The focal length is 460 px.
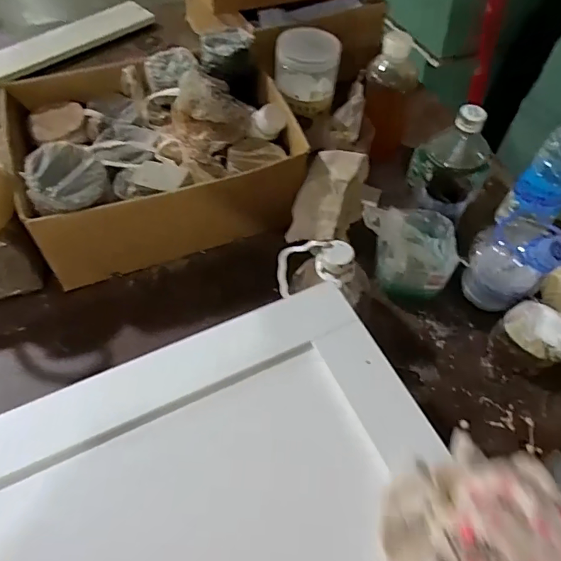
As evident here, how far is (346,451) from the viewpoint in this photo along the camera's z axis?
33.2cm

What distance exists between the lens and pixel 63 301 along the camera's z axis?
533 mm

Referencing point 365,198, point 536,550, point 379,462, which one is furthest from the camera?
point 365,198

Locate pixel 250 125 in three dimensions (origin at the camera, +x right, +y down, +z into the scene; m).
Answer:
(-0.037, -0.189, 0.561)

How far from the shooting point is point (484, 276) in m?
0.51

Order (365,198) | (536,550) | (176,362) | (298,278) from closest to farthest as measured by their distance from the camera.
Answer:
(536,550)
(176,362)
(298,278)
(365,198)

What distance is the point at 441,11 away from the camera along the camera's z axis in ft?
3.70

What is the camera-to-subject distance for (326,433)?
13.36 inches

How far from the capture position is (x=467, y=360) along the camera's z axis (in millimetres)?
514

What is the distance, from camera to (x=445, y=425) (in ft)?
1.57

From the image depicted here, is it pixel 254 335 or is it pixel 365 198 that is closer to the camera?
pixel 254 335

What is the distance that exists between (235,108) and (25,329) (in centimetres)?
34.8

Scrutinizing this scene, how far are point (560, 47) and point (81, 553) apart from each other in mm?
1211

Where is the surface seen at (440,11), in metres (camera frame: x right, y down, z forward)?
(0.392, -0.657, 1.130)

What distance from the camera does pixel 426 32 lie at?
1.17m

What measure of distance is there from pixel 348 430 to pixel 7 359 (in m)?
0.37

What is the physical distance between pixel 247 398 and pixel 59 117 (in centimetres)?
44.2

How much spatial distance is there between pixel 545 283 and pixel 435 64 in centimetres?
86.1

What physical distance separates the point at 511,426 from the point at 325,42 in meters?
0.50

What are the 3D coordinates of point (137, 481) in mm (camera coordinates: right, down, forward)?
(-100, 141, 324)

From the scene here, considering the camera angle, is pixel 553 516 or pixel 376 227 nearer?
pixel 553 516

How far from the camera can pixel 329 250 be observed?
0.45 meters
